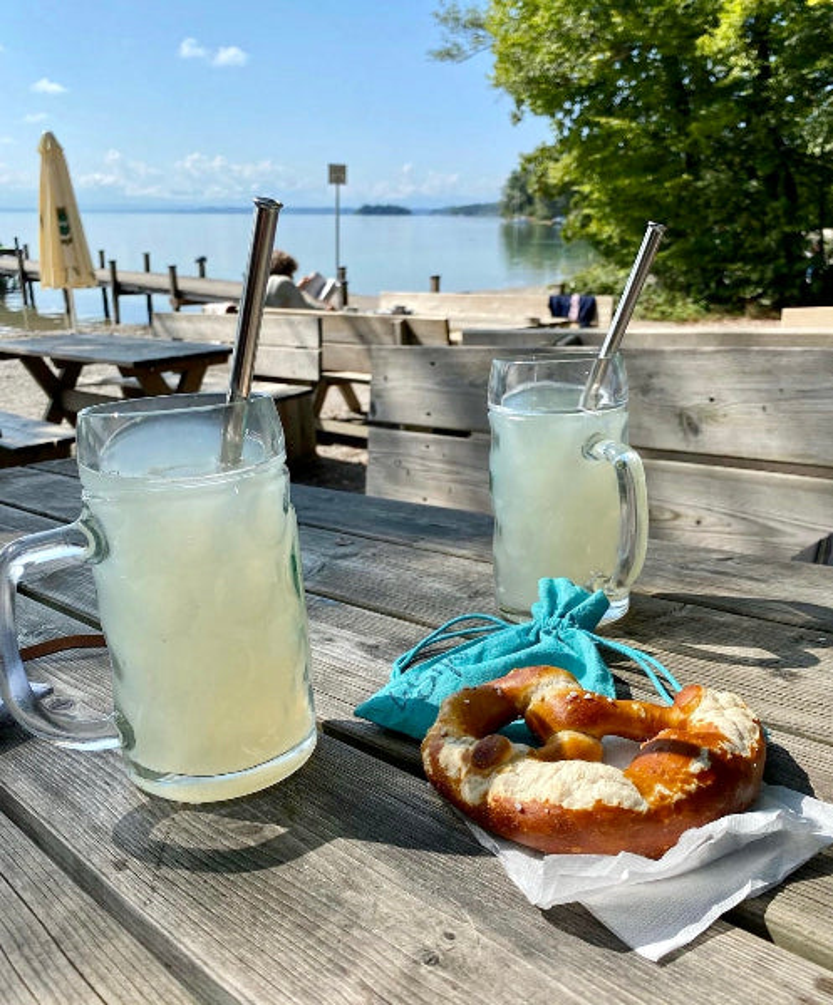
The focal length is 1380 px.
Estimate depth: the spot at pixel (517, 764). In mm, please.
Roughly 549 mm.
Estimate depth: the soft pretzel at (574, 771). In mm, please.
Roughly 530 mm.
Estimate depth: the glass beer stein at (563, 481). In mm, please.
Roughly 737 mm.
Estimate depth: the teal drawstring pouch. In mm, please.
Roughly 687 mm.
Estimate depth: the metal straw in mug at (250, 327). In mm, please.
Roughly 558 mm.
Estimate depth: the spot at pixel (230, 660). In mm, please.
Roughly 570 mm.
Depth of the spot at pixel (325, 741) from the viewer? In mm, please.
Roughly 627 mm from the viewpoint.
